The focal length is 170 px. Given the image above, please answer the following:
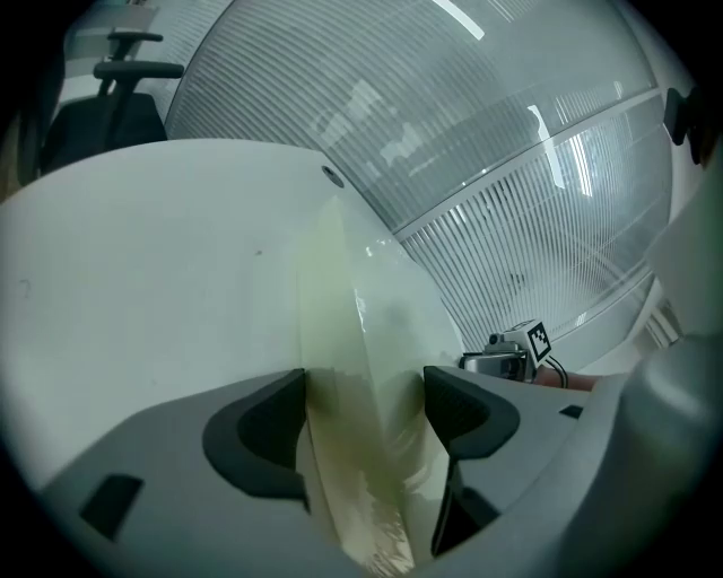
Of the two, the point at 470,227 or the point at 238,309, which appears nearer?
the point at 238,309

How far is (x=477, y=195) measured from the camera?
15.47 inches

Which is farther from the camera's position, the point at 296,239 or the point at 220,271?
the point at 296,239

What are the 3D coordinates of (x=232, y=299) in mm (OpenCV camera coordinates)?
(-84, 8, 94)

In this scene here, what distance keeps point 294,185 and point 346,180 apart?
0.26 meters

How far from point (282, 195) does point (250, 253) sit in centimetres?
10.6

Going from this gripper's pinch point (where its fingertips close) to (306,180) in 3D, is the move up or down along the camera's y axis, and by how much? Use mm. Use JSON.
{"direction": "up", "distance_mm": 230}

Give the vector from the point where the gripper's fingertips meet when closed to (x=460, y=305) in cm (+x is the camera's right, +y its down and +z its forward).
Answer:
(38.0, 1.9, 51.6)

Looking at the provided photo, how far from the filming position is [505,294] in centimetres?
56.3

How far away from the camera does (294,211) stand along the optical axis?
186 mm

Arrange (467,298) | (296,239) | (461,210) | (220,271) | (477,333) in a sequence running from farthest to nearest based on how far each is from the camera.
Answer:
(477,333)
(467,298)
(461,210)
(296,239)
(220,271)

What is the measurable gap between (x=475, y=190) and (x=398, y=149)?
23.1 cm

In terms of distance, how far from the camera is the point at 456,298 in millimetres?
610

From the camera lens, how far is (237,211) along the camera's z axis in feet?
0.41

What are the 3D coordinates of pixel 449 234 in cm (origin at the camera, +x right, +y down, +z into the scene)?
(26.2, -16.2, 47.5)

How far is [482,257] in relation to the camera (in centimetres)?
49.8

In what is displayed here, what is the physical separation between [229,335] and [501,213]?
2.082 feet

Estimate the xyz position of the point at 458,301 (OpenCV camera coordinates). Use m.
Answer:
(0.373, 0.058, 0.619)

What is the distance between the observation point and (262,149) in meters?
0.19

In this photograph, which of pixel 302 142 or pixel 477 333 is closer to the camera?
pixel 302 142

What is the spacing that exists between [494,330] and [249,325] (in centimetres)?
93.7

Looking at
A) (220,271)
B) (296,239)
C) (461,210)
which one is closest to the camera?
(220,271)

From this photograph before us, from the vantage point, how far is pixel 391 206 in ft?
1.50

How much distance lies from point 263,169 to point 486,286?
71.7 centimetres

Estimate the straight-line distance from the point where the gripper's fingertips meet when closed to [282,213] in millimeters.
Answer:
174

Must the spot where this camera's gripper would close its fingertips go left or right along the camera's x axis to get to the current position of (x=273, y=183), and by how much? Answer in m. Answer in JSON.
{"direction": "left", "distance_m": 0.118}

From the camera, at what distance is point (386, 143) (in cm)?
35.7
